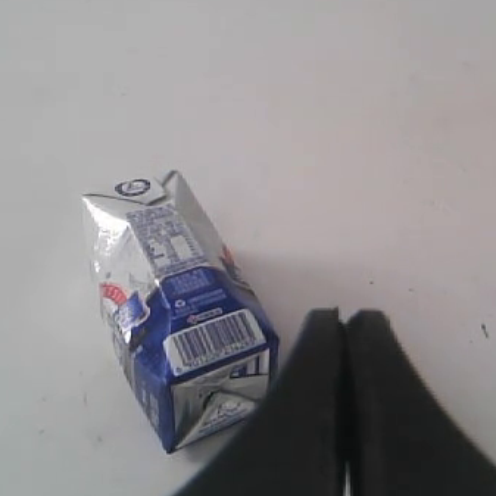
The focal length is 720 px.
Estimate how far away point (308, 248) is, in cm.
35.3
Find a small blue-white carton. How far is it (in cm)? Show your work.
Position in the image: (175, 320)
Edges: (110, 333), (238, 269)
Size in the image = √((238 - 110)² + (333 - 269)²) = 143 px
True size ≈ 5.1 cm
Depth = focal length · true size / size in the image = 720 · 5.1 / 143 = 25.7 cm
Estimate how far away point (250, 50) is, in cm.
50.5
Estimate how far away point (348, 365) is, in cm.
9.5
